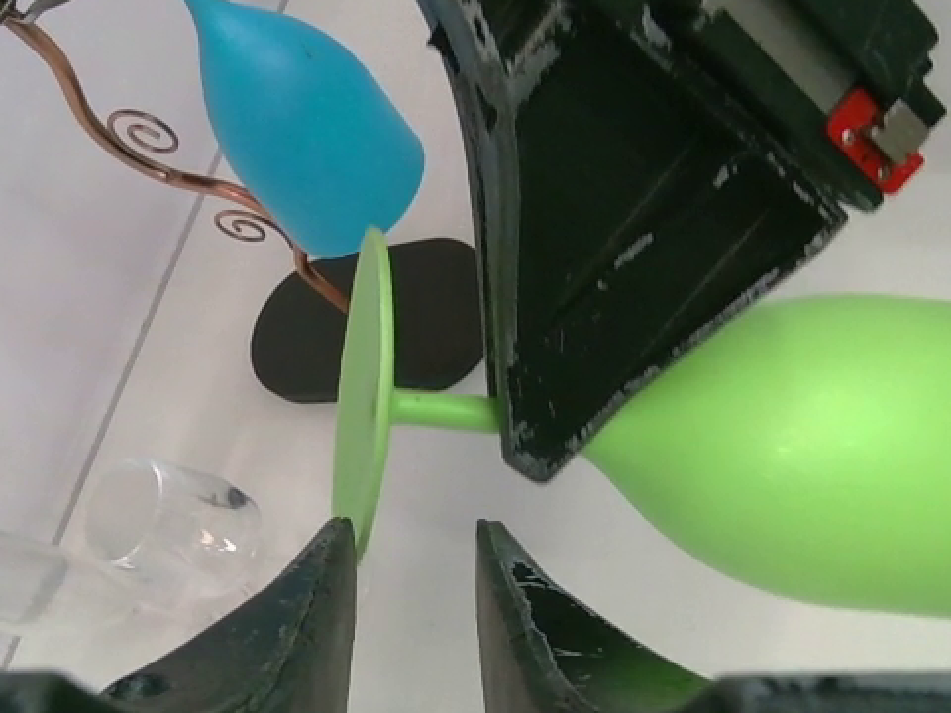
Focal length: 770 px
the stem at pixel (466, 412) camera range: 7 in.
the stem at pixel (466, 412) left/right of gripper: Right.
